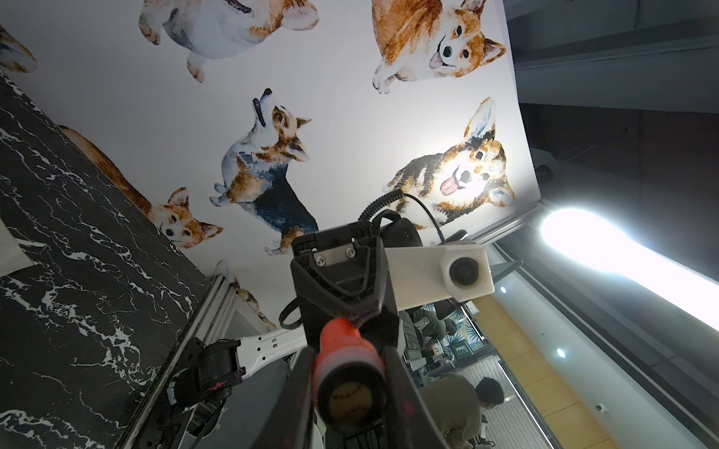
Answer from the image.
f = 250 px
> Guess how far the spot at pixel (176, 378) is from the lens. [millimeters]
463
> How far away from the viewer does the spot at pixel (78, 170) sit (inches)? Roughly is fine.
20
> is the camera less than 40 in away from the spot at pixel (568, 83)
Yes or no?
No.
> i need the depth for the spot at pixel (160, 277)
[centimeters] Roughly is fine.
56
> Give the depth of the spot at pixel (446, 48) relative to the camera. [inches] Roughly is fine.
22
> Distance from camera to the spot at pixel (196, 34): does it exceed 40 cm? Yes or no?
Yes.
